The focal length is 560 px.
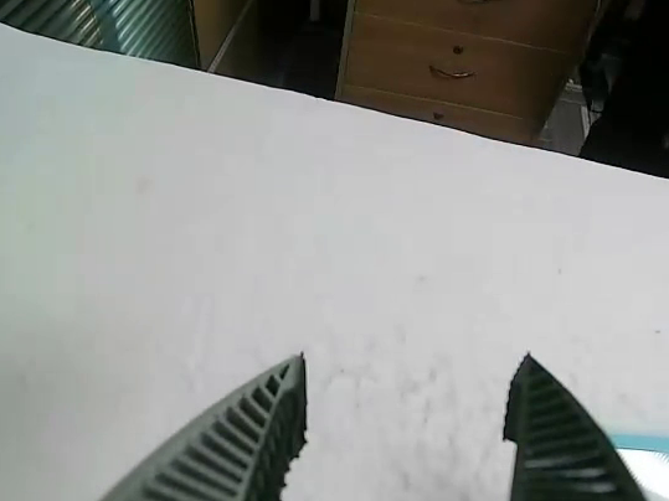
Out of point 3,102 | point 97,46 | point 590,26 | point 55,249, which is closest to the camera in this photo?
point 55,249

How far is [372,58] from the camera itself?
4.321 feet

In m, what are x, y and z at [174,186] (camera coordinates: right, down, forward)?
(-0.134, -0.053, 0.470)

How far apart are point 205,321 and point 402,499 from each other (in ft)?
0.575

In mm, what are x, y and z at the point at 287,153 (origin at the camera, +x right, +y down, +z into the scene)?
(-43, -88, 510)

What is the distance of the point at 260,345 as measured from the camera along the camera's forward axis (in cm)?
38.9

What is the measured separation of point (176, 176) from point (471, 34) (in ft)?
3.178

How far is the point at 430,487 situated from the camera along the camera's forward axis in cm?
34.3

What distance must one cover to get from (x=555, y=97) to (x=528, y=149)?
879mm

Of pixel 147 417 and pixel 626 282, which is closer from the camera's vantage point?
pixel 147 417

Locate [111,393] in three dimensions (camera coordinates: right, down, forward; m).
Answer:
(-0.142, 0.091, 0.356)

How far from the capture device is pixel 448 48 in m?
1.272

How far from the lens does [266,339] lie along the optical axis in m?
0.393

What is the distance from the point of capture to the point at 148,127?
1.675 feet

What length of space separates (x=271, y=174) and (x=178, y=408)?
0.221 meters

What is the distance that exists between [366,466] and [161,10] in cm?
102.3

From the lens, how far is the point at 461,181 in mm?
513

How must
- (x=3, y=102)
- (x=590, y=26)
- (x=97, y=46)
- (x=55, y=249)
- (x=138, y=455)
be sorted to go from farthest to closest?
(x=590, y=26) → (x=97, y=46) → (x=3, y=102) → (x=55, y=249) → (x=138, y=455)

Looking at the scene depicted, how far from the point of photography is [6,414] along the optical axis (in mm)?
341

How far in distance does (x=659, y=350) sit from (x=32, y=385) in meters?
0.442

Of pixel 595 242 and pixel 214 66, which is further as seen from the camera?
pixel 214 66

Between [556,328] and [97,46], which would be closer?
[556,328]

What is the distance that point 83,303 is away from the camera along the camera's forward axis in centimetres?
39.3
